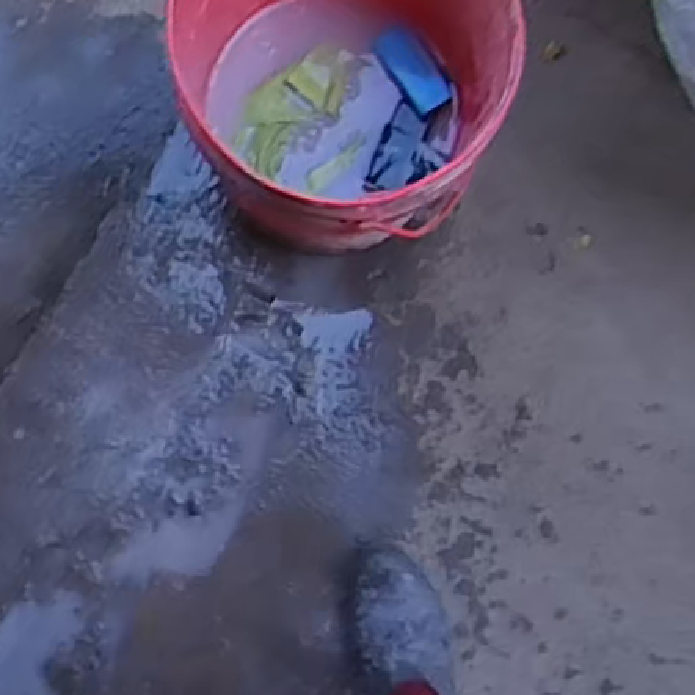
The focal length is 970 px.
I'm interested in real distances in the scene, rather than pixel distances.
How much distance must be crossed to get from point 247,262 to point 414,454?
0.306m

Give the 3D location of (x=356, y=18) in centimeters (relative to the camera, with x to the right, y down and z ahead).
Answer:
(1.1, -36.3, 105.4)

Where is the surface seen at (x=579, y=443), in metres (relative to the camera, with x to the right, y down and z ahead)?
(0.275, 0.113, 1.169)

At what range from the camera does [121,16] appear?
127.2cm

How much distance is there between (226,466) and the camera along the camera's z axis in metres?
1.153

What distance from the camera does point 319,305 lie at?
1.180 meters

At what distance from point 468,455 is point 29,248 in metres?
0.620

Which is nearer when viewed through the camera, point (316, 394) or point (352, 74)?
point (352, 74)

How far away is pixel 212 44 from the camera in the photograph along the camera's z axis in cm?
105.3

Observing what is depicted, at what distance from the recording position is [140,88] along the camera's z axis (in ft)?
4.131

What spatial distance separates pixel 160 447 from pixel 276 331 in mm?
195

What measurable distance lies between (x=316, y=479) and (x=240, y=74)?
47.5cm

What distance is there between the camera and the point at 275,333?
1.173 m

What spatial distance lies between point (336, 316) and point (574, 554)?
39.4cm

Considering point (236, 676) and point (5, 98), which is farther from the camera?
point (5, 98)

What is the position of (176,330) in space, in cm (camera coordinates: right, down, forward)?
(-20.6, -2.1, 116.4)

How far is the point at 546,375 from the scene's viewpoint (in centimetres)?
116.8

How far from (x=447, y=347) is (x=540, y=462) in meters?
0.173

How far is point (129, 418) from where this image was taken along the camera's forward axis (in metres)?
1.156

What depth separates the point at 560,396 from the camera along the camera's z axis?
1168 mm
